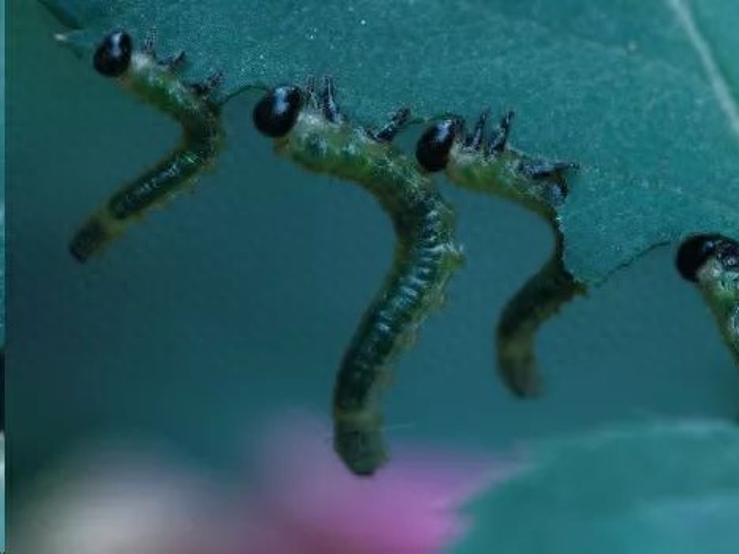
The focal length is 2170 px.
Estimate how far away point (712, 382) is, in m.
0.077
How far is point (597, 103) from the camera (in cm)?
6.0
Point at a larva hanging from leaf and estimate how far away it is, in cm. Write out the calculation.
Position in the image: (411, 251)
Endpoints: (329, 78), (382, 463)
Size in pixels = sqrt((382 - 329)**2 + (463 - 78)**2) = 389 px
Actual size ~ 1.2 cm
Depth = focal length * actual size / size in pixels = 2170 * 1.2 / 389 = 6.7 cm
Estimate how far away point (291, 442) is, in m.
0.083
